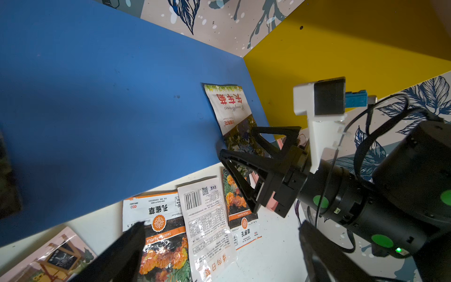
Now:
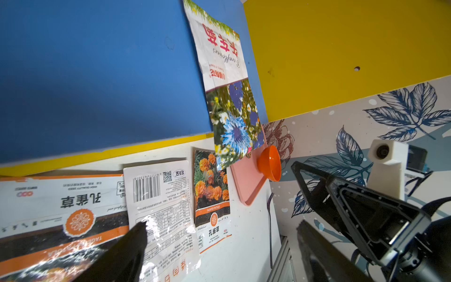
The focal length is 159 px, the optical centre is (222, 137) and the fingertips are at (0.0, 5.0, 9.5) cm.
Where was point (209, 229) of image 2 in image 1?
[241, 231]
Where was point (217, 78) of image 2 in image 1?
[229, 125]
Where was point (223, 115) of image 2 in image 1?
[235, 147]
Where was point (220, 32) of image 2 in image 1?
[227, 92]
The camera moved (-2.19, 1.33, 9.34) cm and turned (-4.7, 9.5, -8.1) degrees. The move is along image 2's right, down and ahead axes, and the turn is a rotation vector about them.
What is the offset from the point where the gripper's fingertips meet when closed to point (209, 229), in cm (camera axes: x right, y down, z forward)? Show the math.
Same point in image 1: (241, 231)
Lens distortion: small, but non-square pixels can throw off triangulation
Depth by eye: about 31.1 cm
Right of the camera: about -2.6 cm
Down from the camera: about 16.9 cm
Offset = (right, down, depth) - fingertips = (-2.6, 16.9, 31.1) - (0.0, 5.0, 9.5) = (-2.6, 11.9, 21.6) cm
Would the fingertips close on that exact spot? no
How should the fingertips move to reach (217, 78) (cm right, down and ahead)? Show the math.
Same point in image 1: (229, 125)
Lens distortion: small, but non-square pixels can throw off triangulation
Depth by eye: about 15.1 cm
Right of the camera: about -0.5 cm
Down from the camera: about -5.3 cm
Offset = (right, down, depth) - fingertips = (-0.5, -5.3, 15.1) - (0.0, 5.0, 9.5) = (-0.5, -10.3, 5.6) cm
Would the fingertips close on that exact spot? no
